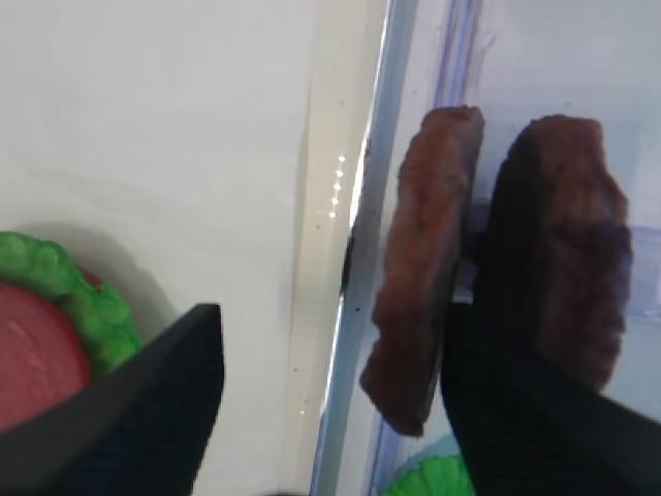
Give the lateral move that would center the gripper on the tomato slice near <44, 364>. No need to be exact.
0.11 m to the left

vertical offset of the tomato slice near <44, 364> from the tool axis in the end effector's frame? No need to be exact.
0.05 m down

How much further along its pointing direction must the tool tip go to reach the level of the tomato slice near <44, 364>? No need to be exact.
0.05 m

